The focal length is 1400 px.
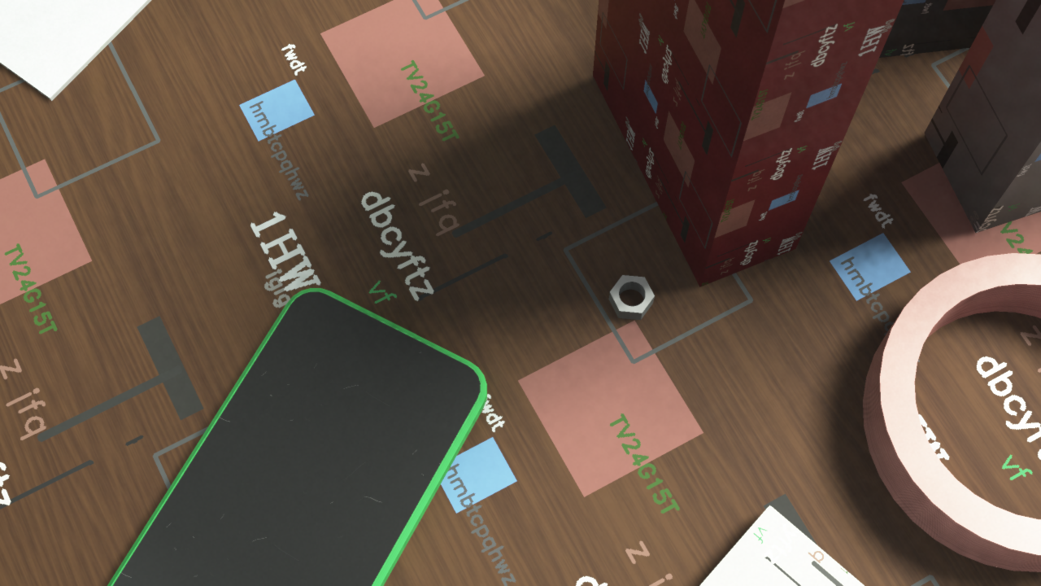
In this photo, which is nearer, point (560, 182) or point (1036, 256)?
point (1036, 256)

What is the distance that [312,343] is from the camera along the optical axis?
45.5 cm

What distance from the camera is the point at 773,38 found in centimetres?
32.8

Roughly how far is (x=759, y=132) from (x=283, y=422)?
0.177 meters

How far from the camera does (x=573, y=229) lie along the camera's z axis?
479 millimetres

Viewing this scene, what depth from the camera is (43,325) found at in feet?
1.532

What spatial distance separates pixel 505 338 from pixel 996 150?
0.168 meters

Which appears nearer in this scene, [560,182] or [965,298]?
[965,298]

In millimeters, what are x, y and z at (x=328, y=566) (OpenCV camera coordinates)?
(-58, 83, 428)

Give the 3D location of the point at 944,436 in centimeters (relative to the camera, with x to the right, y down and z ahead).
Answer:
(13.6, 4.6, 45.1)

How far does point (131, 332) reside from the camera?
18.34 inches

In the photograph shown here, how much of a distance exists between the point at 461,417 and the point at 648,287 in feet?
0.249

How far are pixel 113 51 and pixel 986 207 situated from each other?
1.016 feet

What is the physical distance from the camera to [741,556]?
426 millimetres

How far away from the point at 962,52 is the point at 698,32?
0.558ft

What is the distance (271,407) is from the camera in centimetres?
44.7

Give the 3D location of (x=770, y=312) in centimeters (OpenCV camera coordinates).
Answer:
(8.3, 0.6, 46.7)

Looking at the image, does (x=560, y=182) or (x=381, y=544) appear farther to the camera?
(x=560, y=182)

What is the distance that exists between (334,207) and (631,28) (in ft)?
0.399

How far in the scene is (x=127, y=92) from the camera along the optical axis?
0.500m

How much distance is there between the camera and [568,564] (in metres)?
0.436
